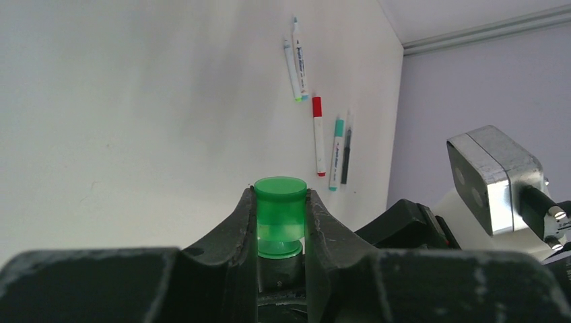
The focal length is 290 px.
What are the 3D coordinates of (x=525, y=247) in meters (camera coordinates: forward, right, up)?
(0.130, 0.109, -0.039)

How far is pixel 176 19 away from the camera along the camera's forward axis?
266mm

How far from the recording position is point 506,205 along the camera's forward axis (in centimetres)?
12.7

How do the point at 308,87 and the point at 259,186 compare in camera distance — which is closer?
the point at 259,186

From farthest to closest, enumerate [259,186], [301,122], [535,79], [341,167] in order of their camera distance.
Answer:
1. [535,79]
2. [341,167]
3. [301,122]
4. [259,186]

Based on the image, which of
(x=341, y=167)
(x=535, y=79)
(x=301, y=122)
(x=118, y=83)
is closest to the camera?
(x=118, y=83)

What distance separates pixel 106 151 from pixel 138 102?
4.8 cm

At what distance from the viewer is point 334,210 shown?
499mm

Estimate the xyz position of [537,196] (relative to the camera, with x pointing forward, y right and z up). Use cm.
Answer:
(11.8, 10.4, -1.4)

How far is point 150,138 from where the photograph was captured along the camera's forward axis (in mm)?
251

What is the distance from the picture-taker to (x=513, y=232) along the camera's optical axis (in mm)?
133

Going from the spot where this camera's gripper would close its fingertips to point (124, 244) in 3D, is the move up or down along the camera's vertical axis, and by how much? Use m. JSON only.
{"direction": "down", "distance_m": 0.050}

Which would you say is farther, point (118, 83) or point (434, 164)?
point (434, 164)

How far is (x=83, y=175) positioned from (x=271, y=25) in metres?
0.272

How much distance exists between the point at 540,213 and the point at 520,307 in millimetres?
118

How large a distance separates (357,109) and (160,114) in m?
0.395

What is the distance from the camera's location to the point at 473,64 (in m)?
0.701

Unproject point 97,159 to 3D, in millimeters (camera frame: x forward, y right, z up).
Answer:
(220, -145, 2)

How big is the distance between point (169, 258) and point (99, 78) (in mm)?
234

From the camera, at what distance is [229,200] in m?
0.319

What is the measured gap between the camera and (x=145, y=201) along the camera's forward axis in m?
0.248

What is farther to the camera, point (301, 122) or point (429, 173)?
point (429, 173)

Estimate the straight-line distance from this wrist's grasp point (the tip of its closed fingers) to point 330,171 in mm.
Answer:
342

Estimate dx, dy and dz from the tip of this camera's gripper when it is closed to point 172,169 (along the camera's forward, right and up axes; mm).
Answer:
(118, -105, 11)

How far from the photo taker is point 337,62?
19.45 inches

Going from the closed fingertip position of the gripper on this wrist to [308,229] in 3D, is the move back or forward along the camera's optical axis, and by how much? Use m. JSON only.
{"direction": "back", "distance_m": 0.033}

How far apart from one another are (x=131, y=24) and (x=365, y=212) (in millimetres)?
513
